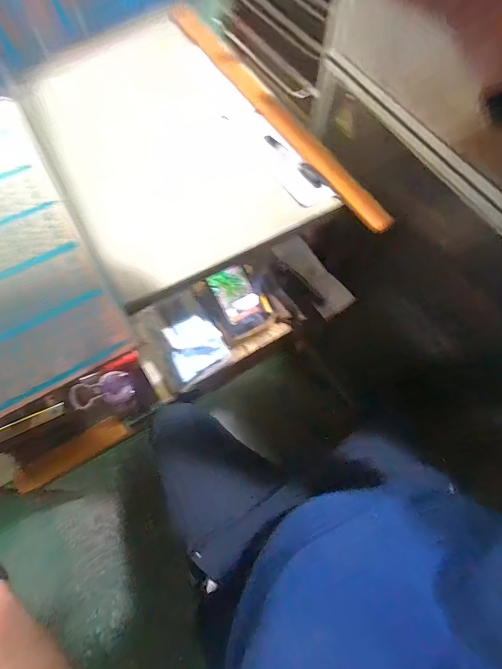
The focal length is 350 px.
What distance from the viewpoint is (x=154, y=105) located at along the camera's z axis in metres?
0.63

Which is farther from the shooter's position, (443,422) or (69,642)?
(69,642)

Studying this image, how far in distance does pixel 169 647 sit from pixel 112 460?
555 mm

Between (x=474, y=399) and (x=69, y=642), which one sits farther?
(x=69, y=642)

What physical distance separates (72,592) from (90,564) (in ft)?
0.24

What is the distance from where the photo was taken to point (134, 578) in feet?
3.45

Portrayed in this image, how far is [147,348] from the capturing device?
0.67m

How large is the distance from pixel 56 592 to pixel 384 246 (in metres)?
1.22

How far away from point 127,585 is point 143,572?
0.179 feet

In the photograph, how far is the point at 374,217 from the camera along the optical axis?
487 mm

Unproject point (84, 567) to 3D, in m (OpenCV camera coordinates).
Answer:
(-0.479, 0.670, 1.006)

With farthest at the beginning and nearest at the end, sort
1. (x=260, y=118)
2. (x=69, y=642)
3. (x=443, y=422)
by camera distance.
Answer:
(x=69, y=642), (x=443, y=422), (x=260, y=118)

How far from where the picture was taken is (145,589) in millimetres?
1058

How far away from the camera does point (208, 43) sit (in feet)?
2.19

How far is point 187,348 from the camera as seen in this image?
587 mm

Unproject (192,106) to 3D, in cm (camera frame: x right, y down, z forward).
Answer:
(-10.4, -40.4, 62.0)

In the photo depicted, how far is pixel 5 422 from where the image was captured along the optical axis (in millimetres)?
738

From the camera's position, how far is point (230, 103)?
60.8 centimetres

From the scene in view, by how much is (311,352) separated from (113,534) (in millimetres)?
819

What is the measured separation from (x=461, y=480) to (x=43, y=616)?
43.38 inches

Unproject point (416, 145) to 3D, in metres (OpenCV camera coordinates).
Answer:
(0.218, -0.248, 0.459)

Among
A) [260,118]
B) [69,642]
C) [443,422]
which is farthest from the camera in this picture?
[69,642]

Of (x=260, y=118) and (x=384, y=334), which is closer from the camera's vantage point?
(x=260, y=118)
